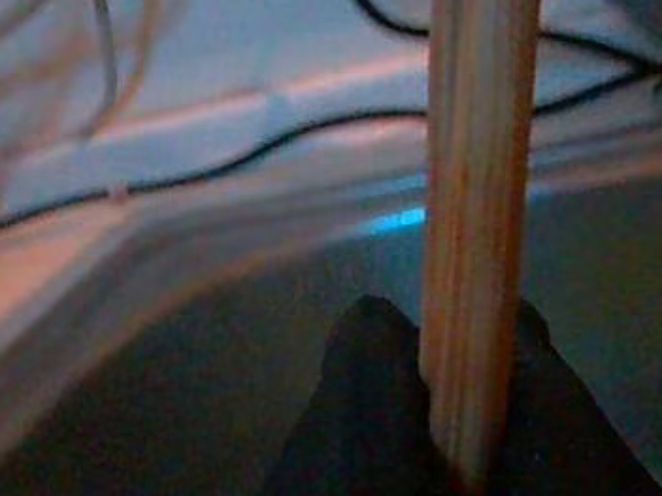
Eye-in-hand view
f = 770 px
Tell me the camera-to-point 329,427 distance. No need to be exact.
7 centimeters

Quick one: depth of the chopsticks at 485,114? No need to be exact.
7 centimeters

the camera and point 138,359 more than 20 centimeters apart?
yes

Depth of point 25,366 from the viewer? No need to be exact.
27 centimeters

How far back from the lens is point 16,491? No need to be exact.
22 centimeters

